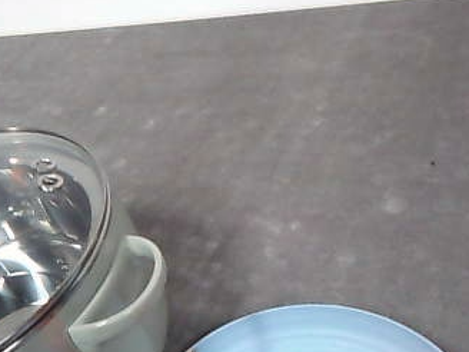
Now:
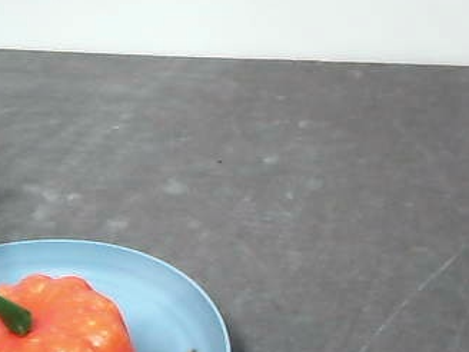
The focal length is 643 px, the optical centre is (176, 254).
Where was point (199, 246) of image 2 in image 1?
[432, 284]
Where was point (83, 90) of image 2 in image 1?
[271, 74]
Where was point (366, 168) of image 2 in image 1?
out of view
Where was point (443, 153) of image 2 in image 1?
out of view
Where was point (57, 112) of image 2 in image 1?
[253, 109]
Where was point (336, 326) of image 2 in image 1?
out of view
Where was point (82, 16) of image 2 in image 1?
out of view
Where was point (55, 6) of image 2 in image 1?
out of view
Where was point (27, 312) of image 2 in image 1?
out of view
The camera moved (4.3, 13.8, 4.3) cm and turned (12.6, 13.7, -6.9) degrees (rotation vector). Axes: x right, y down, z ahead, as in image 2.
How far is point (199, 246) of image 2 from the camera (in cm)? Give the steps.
Same point in image 1: (432, 284)
Lens distortion: small
Without the rotation = (432, 284) rotated by (-12.6, -13.7, 6.9) degrees = (259, 445)
Parallax in y = 445 - 246 = 199 px
Pixels from centre = 445 - 254 = 191 px
Depth = (focal length · move down - pixels from centre · move ahead) / parallax = (643 · 13.8 - 191 · 4.3) / 199 = (8873.4 - 821.3) / 199 = 8052.1 / 199 = 40.5 cm
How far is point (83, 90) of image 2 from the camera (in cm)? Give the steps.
Same point in image 1: (271, 74)
Lens distortion: small
Without the rotation = (271, 74) rotated by (-12.6, -13.7, 6.9) degrees = (127, 224)
Parallax in y = 224 - 90 = 134 px
Pixels from centre = 224 - 254 = -30 px
Depth = (focal length · move down - pixels from centre · move ahead) / parallax = (643 · 13.8 - (-30) · 4.3) / 134 = (8873.4 - (-129)) / 134 = 9002.4 / 134 = 67.2 cm
